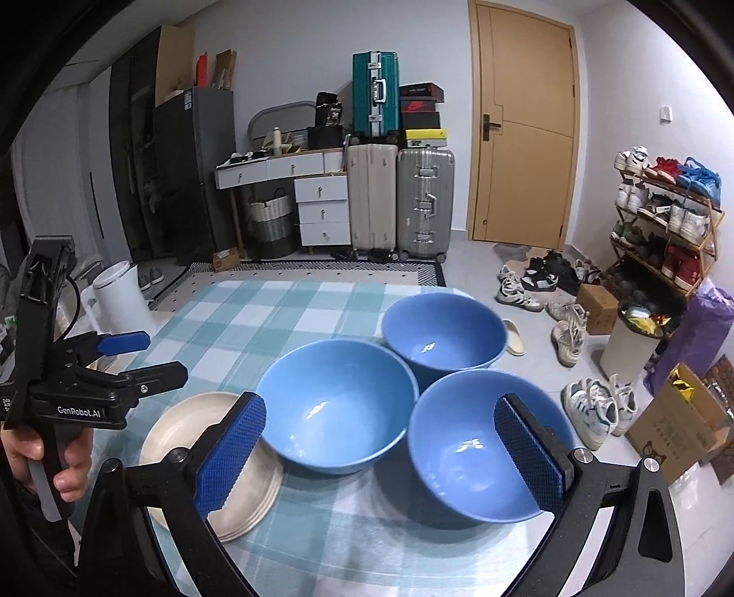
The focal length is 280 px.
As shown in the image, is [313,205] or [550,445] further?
[313,205]

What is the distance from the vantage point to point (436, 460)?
28.6cm

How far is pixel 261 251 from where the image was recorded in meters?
2.110

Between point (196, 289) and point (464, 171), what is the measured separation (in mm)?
2431

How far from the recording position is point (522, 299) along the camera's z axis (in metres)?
1.468

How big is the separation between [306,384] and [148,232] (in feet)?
10.361

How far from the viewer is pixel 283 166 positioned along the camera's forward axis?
5.626ft

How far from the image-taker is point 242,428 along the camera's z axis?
8.8 cm

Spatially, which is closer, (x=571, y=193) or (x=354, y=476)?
(x=354, y=476)

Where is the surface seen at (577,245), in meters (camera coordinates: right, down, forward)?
(2.007, -0.729, 2.291)

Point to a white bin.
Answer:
(628, 354)

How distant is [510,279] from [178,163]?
9.155ft

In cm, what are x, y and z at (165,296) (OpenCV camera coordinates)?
(-163.8, -15.8, 168.7)

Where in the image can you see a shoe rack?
[664, 220]

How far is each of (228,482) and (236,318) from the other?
1.897ft

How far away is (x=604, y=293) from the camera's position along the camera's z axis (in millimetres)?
1289

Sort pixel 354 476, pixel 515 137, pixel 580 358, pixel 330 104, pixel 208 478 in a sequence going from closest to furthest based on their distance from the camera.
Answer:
1. pixel 208 478
2. pixel 354 476
3. pixel 580 358
4. pixel 330 104
5. pixel 515 137

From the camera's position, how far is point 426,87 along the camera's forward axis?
58.32 inches

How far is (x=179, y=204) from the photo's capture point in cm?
190.8
